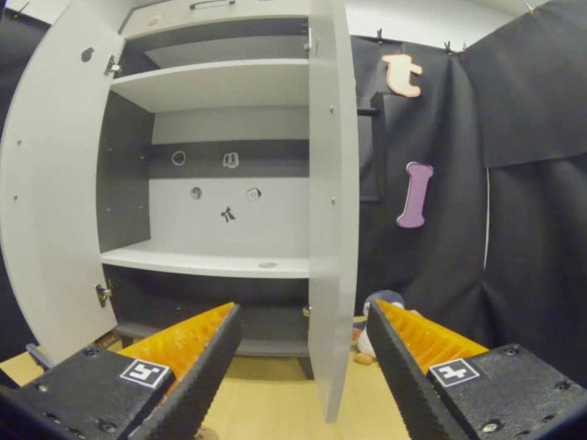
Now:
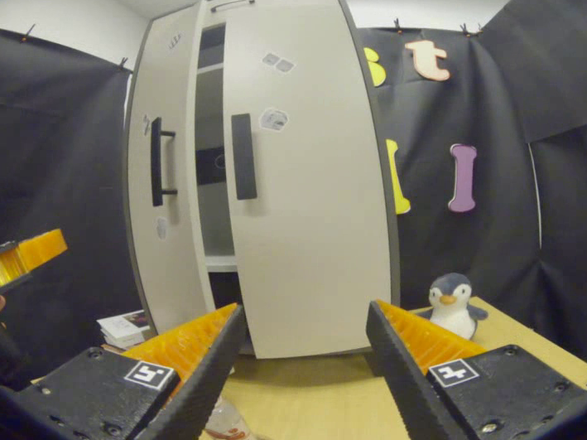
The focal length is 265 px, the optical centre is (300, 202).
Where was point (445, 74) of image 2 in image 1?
[417, 90]
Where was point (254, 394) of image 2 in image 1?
hidden
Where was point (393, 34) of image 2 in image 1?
[373, 44]
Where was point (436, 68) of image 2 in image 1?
[408, 84]
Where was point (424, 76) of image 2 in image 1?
[394, 91]
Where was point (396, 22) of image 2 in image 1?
[379, 32]
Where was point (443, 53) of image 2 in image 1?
[419, 69]
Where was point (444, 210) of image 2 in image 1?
[391, 224]
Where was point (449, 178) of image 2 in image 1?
[402, 194]
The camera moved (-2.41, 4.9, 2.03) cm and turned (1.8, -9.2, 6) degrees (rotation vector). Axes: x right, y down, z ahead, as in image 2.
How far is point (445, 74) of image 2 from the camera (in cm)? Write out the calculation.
Same point in image 1: (417, 90)
Lens distortion: too large to triangulate
Depth by eye ~ 87.2 cm
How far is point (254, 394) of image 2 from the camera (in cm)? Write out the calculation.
Same point in image 1: hidden, so can't triangulate
Depth by eye ~ 42.3 cm
